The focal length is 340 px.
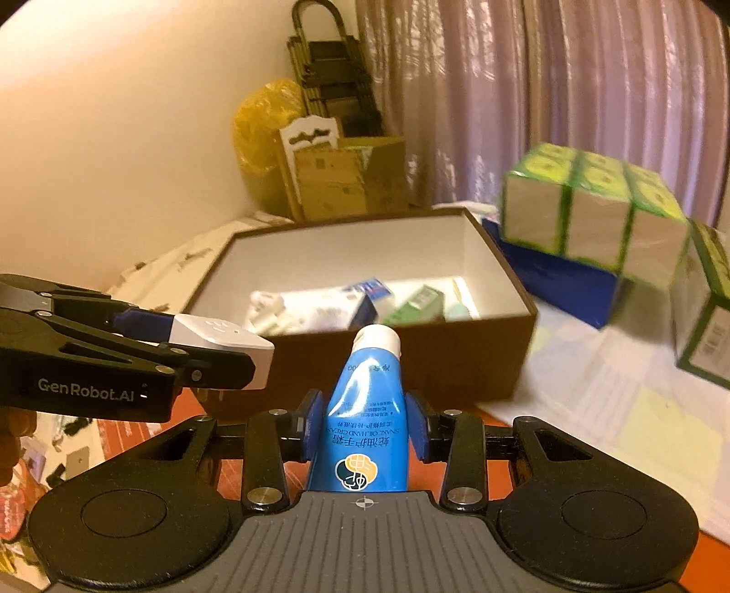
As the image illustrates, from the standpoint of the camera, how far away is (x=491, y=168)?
147.3cm

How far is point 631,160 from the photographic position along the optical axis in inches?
35.79

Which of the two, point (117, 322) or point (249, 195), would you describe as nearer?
point (117, 322)

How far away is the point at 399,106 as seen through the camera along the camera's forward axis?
1651 mm

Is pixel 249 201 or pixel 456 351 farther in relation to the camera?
pixel 249 201

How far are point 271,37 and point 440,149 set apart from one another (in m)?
1.097

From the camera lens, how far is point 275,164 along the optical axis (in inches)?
57.26

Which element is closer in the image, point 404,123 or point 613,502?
point 613,502

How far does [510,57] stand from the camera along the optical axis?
3.464ft

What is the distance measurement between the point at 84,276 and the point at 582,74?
7.620ft

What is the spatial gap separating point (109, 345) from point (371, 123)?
206.9 cm

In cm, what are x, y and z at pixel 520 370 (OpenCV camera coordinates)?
(15.1, 5.3, 30.3)

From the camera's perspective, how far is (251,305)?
511 millimetres

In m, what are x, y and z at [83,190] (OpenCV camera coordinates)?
(-1.231, -0.548, 1.043)

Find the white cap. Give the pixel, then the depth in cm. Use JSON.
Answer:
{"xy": [375, 338], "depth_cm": 16.8}

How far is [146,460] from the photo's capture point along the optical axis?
0.198ft

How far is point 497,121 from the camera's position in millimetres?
1302

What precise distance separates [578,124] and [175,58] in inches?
69.30
